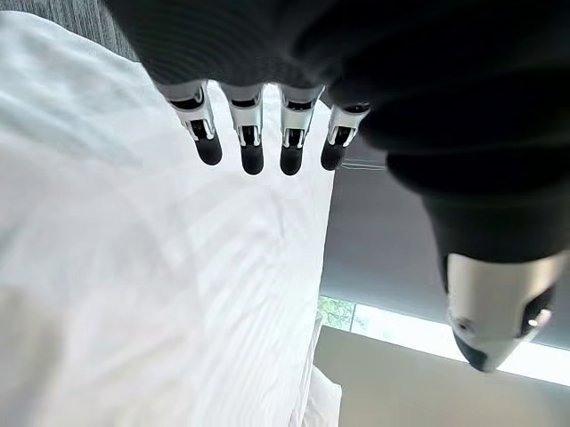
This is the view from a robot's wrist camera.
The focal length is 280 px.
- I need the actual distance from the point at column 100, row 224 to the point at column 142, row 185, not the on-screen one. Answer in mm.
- The distance is about 49 millimeters.
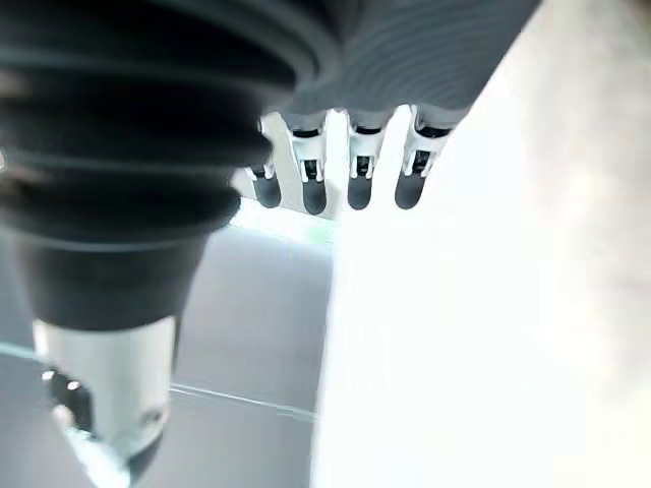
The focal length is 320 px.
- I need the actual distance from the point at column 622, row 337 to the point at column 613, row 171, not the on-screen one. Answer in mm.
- The distance is about 78 millimeters.
